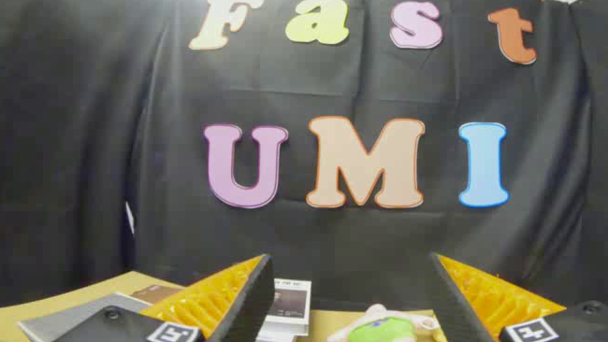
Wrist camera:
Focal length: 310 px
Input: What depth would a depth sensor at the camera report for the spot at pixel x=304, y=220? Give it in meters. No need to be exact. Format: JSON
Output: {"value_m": 0.98}
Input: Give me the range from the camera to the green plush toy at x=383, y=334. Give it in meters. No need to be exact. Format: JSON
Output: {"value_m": 0.50}
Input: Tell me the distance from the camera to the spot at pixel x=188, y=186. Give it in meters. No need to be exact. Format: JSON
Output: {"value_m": 1.09}
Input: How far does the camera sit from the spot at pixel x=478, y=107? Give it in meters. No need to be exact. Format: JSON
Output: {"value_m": 0.88}
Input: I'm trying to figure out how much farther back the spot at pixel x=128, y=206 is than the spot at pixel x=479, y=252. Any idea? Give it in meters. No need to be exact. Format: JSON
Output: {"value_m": 0.27}
